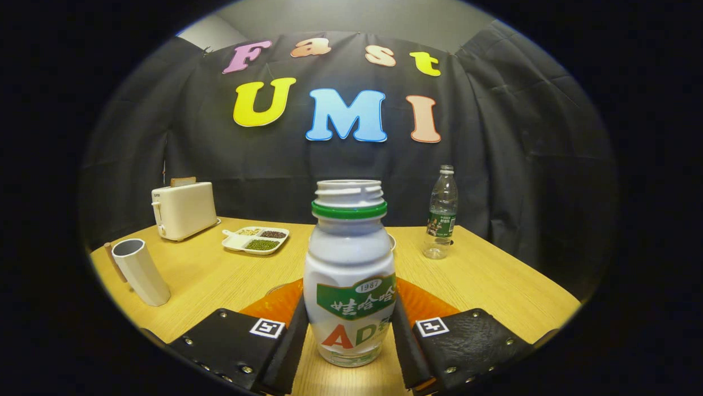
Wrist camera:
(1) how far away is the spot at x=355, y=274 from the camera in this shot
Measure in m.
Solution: 0.082
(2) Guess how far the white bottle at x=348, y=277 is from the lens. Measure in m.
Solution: 0.081
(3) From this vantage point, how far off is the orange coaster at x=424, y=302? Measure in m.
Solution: 0.092
